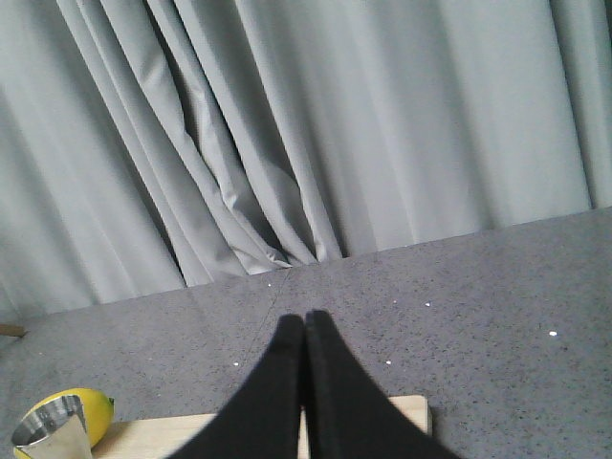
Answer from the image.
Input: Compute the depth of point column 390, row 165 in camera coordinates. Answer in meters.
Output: 0.664 m
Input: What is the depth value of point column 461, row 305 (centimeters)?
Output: 51.4 cm
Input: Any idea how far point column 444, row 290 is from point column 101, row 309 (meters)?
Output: 0.612 m
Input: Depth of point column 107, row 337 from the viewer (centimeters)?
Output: 73.3 cm
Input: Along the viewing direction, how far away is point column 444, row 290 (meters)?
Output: 0.552 m
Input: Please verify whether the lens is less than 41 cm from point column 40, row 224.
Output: nope
